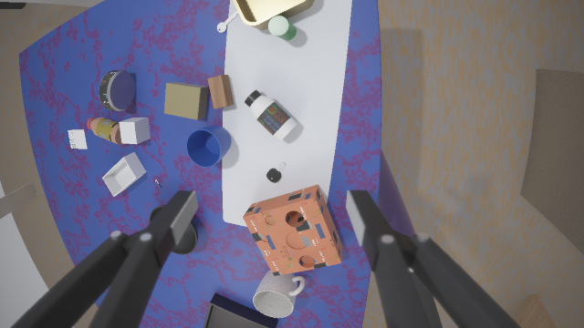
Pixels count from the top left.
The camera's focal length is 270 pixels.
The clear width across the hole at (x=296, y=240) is 4.2 centimeters.
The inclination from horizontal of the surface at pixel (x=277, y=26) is 0°.
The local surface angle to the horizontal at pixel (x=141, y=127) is 90°.
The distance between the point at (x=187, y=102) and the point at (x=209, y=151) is 10.7 centimeters.
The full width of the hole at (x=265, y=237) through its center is 2.0 centimeters.
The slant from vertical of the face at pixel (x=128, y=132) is 90°.
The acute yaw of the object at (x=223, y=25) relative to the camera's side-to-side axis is 48°.
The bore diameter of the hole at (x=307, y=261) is 3.2 centimeters.
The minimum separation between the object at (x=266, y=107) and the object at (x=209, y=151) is 6.5 centimeters.
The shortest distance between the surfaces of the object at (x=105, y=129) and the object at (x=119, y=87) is 3.8 centimeters.
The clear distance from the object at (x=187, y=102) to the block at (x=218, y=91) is 1.7 centimeters.
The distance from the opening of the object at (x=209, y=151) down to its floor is 5.7 centimeters.
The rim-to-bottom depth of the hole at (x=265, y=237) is 0.4 centimeters.
